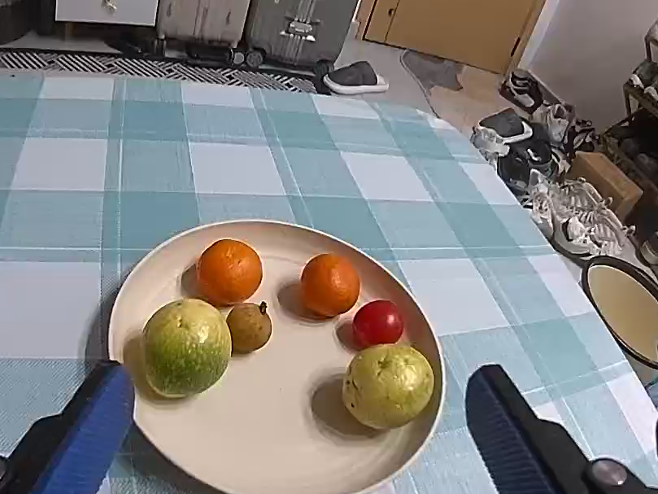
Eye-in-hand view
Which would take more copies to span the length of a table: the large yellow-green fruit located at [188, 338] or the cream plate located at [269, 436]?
the large yellow-green fruit

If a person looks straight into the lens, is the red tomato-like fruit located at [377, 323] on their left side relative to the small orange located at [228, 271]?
yes

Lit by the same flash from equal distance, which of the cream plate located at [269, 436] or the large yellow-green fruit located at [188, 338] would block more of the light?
the cream plate

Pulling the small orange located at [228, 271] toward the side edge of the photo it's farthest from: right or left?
right

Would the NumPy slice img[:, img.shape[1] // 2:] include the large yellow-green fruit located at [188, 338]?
no

